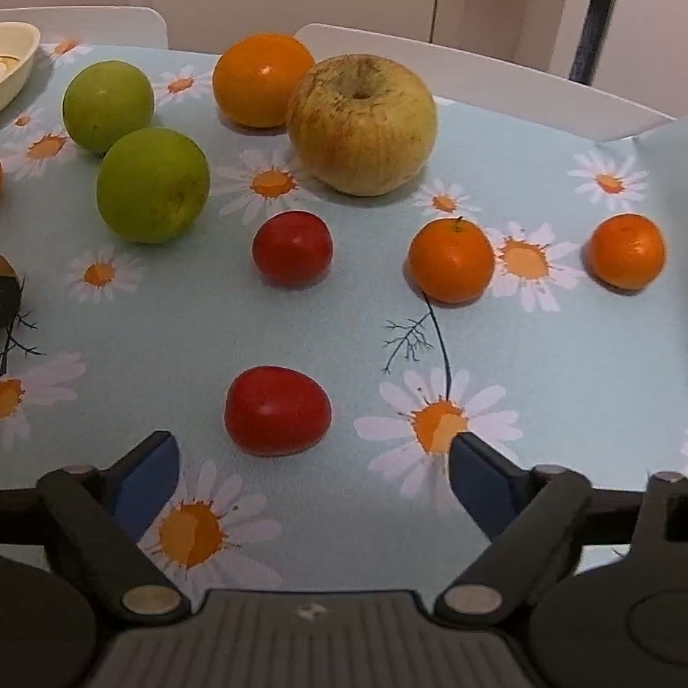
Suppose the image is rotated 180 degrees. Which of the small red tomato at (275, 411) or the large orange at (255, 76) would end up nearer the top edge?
the small red tomato

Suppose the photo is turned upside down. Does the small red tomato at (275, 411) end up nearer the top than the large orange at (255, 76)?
yes

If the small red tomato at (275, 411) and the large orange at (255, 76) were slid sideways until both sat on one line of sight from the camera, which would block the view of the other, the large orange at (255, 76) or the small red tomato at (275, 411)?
the small red tomato

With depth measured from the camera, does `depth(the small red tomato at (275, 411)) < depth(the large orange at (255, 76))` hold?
yes

